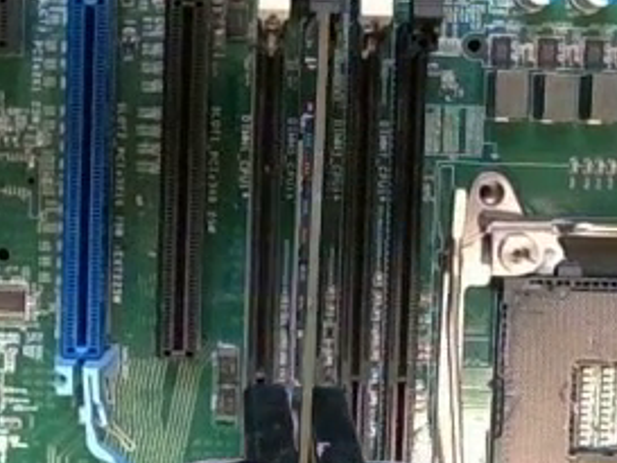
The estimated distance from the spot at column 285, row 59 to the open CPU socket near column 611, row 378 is 4 inches.
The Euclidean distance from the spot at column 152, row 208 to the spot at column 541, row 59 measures 4 inches.
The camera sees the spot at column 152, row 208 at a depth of 8 inches.
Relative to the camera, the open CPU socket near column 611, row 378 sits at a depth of 8 inches.
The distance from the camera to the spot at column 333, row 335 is 8 inches.
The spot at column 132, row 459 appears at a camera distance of 8 inches.
